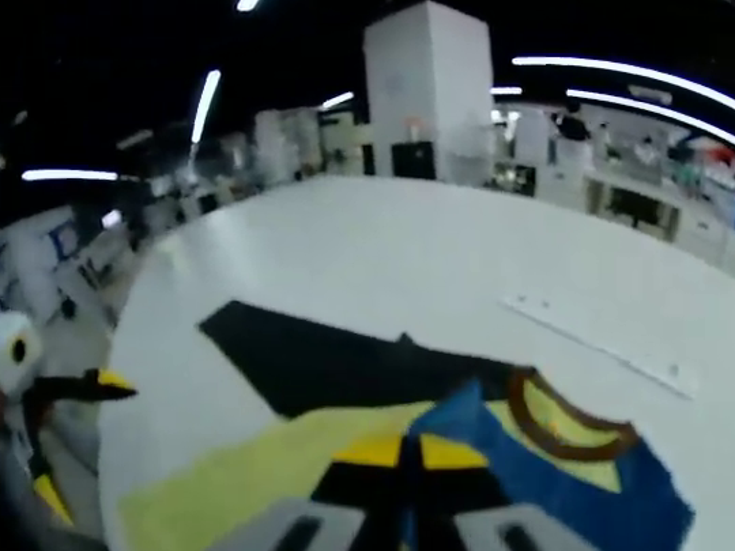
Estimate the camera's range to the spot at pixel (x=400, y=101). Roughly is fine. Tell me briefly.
About 8 feet.
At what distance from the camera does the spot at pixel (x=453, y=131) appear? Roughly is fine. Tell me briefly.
I'd estimate 8 feet.
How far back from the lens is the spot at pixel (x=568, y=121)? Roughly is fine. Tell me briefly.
Maybe 9 feet.
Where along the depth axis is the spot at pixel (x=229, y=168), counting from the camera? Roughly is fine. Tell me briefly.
It's about 16 feet away.
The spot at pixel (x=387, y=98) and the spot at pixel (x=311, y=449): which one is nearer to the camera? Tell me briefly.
The spot at pixel (x=311, y=449), I think.
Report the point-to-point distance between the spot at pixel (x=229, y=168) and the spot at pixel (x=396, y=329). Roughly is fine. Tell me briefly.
Close to 19 feet.
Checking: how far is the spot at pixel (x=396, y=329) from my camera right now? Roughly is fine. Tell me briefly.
The spot at pixel (x=396, y=329) sits about 1 foot away.
